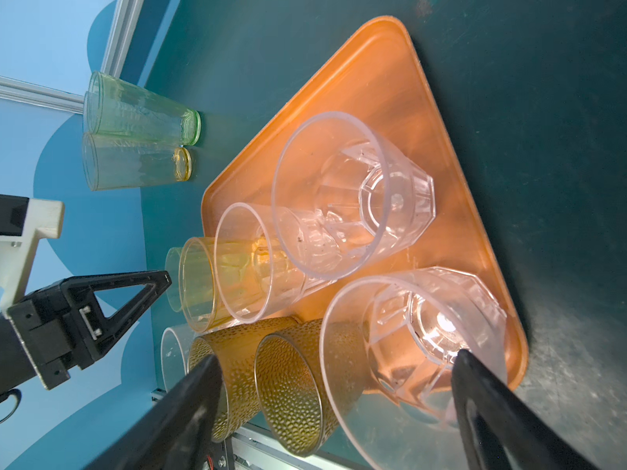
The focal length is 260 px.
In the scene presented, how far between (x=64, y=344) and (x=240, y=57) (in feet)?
1.186

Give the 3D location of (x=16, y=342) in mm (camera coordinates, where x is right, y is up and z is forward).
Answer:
(-228, -77, 225)

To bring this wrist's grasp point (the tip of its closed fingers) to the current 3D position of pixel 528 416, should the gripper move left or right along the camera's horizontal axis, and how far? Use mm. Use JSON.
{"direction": "right", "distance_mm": 48}

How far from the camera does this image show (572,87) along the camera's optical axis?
5.15 inches

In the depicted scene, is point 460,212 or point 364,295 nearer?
point 364,295

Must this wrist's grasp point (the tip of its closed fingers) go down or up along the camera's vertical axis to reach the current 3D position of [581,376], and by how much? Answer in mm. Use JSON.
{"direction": "down", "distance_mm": 28}

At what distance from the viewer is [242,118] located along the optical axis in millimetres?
372

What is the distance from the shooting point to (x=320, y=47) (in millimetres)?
262

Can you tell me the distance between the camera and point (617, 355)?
12.8cm

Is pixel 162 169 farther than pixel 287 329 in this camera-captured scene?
Yes

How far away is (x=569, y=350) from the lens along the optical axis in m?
0.141

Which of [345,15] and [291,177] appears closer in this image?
[291,177]

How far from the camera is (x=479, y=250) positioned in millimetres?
167

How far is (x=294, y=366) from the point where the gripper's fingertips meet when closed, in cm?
15.5

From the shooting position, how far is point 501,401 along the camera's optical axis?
7.1 centimetres

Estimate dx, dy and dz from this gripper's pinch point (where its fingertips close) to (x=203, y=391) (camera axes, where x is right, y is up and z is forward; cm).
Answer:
(-4.0, -0.2, -0.9)

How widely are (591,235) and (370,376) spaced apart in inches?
5.55

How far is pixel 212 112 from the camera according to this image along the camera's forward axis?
1.434ft

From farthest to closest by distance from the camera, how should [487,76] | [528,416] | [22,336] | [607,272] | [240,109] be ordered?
[240,109] → [22,336] → [487,76] → [607,272] → [528,416]

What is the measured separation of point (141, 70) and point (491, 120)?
79.1 centimetres

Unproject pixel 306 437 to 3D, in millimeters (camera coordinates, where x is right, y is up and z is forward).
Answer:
(-4, -132, 195)

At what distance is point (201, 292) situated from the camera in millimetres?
291

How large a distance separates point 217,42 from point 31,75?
0.567m

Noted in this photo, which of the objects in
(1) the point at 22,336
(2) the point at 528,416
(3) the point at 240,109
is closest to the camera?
(2) the point at 528,416

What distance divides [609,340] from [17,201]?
1.338ft

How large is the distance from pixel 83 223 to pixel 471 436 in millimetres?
869

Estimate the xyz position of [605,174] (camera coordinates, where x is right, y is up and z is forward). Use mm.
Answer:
(151, 29, 125)
